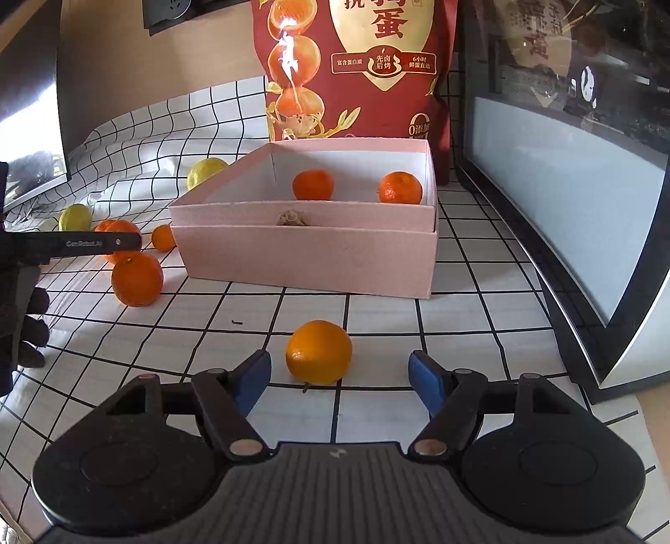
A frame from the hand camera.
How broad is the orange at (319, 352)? 33 millimetres
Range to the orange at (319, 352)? 145 millimetres
